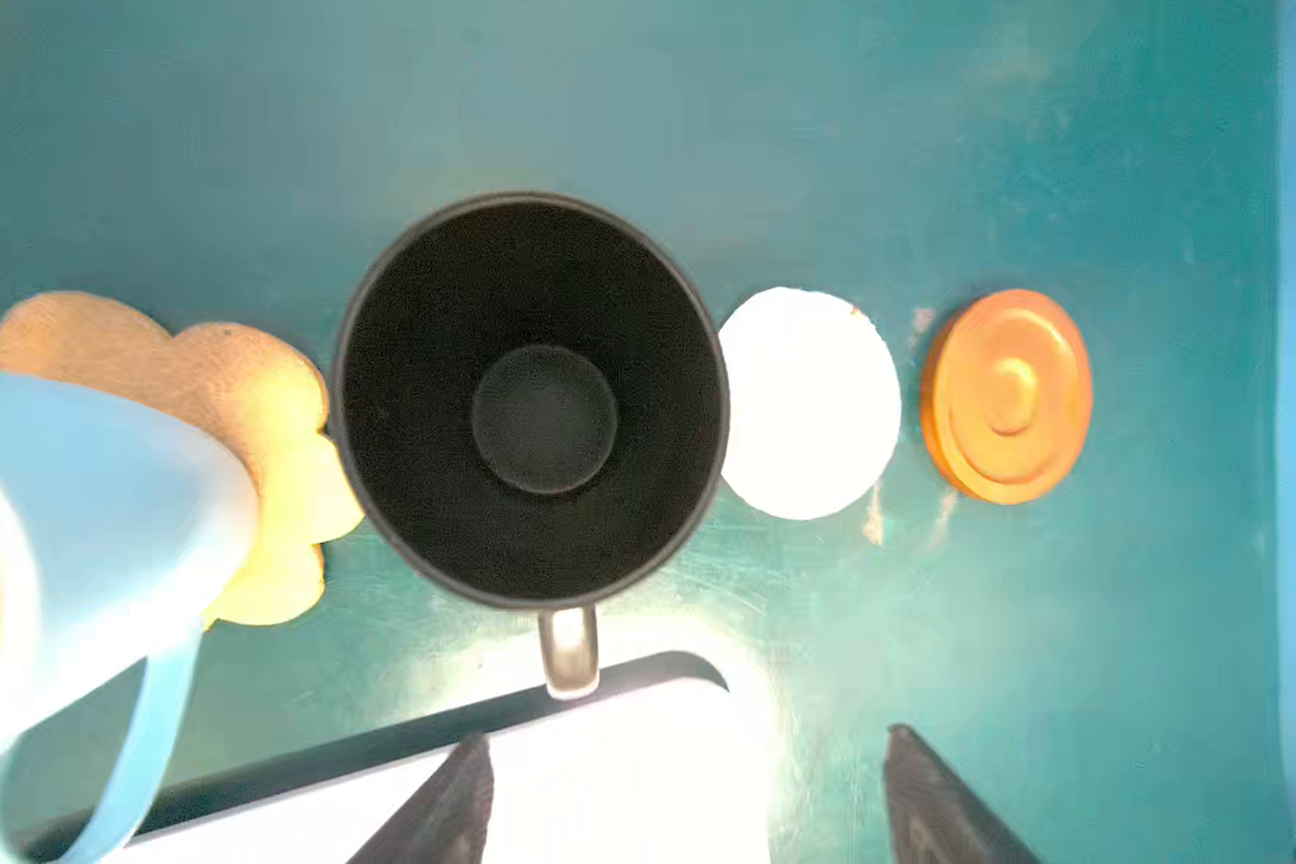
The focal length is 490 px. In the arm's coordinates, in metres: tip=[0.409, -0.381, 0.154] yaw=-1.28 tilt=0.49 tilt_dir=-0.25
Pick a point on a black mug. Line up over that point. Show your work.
Black mug: at (530, 391)
Where the gripper would land: (600, 568)
Offset right in the picture ≈ -0.029 m
Offset up in the picture ≈ 0.073 m
Picture right, in the arm's axes = (cos(yaw), sin(yaw)) = (cos(-1.28), sin(-1.28)) = (0.287, -0.958)
Picture up, in the arm's axes = (-sin(yaw), cos(yaw)) = (0.958, 0.287)
Move = offset right * picture right + offset up * picture up = -0.029 * (0.287, -0.958) + 0.073 * (0.958, 0.287) = (0.062, 0.049) m
New position = tip + move = (0.409, -0.381) + (0.062, 0.049) = (0.471, -0.332) m
Length of the move = sqrt(0.062^2 + 0.049^2) = 0.079 m
Lined up before the move (within 0.02 m)? 0.079 >= 0.02, so no
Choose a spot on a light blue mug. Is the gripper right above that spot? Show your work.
Light blue mug: at (122, 502)
Where the gripper would land: (600, 568)
Offset right in the picture ≈ -0.123 m
Offset up in the picture ≈ 0.042 m
Picture right, in the arm's axes = (cos(yaw), sin(yaw)) = (cos(-1.28), sin(-1.28)) = (0.287, -0.958)
Picture up, in the arm's axes = (-sin(yaw), cos(yaw)) = (0.958, 0.287)
Move = offset right * picture right + offset up * picture up = -0.123 * (0.287, -0.958) + 0.042 * (0.958, 0.287) = (0.005, 0.130) m
New position = tip + move = (0.409, -0.381) + (0.005, 0.130) = (0.414, -0.251) m
Length of the move = sqrt(0.005^2 + 0.130^2) = 0.130 m
Lined up (within 0.02 m)? 0.130 >= 0.02, so no
